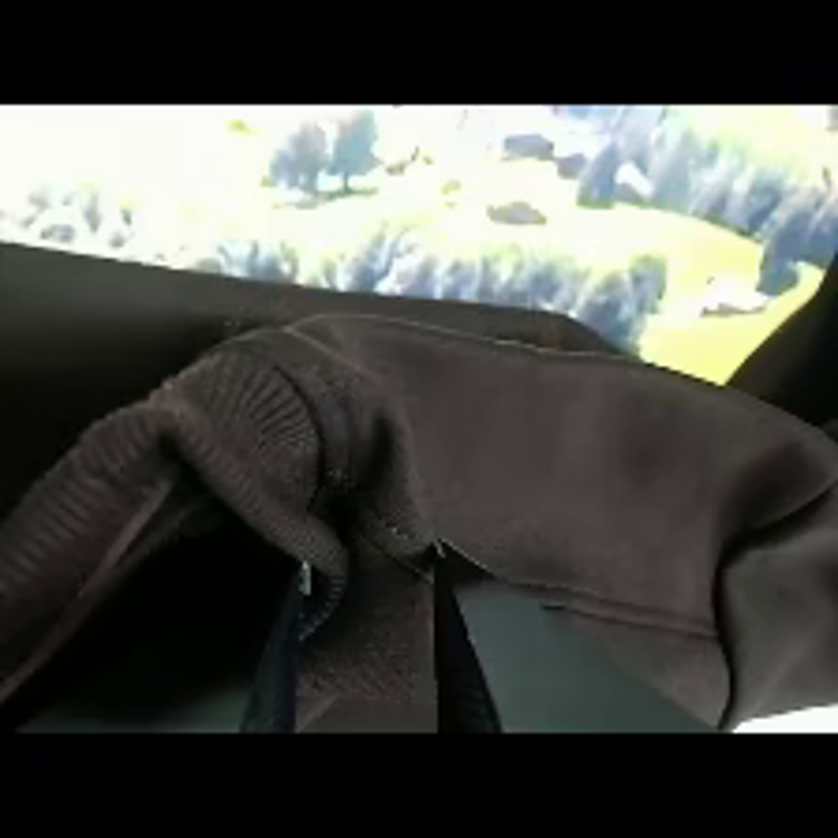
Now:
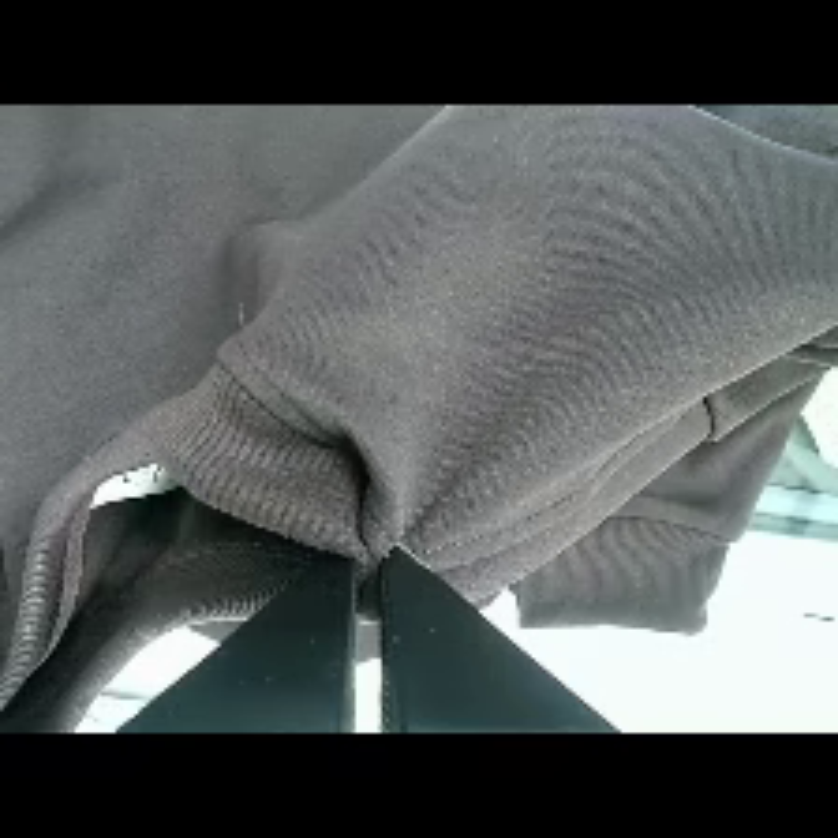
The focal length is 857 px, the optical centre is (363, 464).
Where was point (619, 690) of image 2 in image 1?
out of view
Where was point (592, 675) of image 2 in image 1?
out of view
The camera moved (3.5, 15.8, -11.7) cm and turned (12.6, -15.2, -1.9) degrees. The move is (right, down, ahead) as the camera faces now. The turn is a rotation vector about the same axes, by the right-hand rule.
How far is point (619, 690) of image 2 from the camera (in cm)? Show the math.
In image 1: out of view, so can't triangulate
Depth ≈ 44.1 cm
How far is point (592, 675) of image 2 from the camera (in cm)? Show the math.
In image 1: out of view, so can't triangulate
Depth ≈ 43.7 cm
